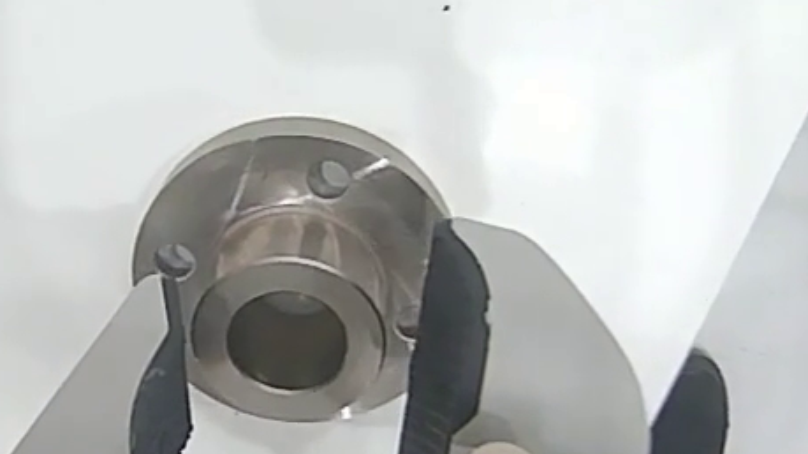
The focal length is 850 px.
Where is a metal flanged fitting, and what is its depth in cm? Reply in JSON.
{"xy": [287, 247], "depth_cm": 13.3}
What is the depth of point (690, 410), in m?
0.847
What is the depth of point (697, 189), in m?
0.131
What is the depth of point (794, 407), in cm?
88.5
